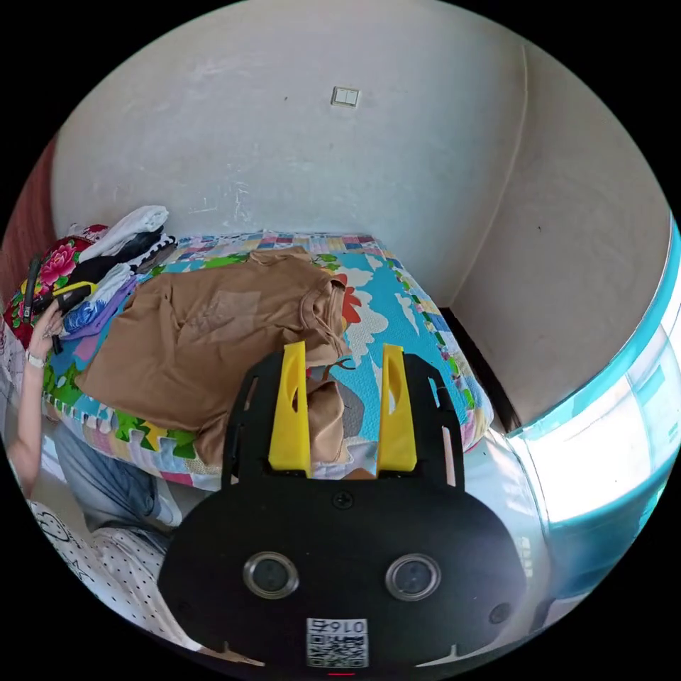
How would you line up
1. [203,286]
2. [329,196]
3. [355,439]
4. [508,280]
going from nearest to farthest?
[355,439], [203,286], [329,196], [508,280]

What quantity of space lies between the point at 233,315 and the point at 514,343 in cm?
156.9

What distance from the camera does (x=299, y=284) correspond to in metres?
0.577

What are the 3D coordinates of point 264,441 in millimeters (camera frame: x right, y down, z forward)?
(-29, 35, 65)

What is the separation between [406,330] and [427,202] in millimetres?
1003

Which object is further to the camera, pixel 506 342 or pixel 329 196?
pixel 506 342

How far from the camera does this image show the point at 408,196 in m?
0.917

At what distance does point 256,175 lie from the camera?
71.3 centimetres

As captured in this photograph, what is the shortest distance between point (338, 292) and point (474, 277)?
1396mm

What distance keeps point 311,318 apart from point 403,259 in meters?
1.032

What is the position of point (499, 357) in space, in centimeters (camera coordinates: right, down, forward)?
(113.5, 8.4, 119.9)

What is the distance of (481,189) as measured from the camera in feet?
2.885

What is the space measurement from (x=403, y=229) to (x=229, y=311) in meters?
1.093

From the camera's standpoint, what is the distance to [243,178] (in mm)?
706

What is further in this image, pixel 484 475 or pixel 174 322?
pixel 484 475

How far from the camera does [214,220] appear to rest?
2.705 feet

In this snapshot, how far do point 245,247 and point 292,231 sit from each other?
0.307 metres

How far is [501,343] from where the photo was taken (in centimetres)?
117.8

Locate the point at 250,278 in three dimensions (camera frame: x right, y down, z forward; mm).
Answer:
(-305, -218, 586)

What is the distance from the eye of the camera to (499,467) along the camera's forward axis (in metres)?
0.905

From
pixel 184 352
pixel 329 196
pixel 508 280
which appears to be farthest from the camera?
pixel 508 280

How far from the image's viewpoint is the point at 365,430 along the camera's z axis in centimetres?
31.5
